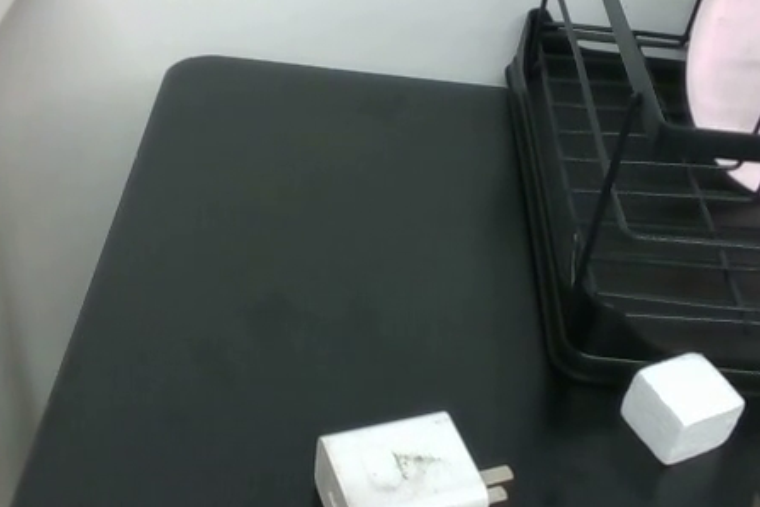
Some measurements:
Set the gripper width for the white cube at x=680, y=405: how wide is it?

approx. 0.045 meters

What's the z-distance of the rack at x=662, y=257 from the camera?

approx. 0.532 meters

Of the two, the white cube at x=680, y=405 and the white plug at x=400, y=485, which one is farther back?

the white cube

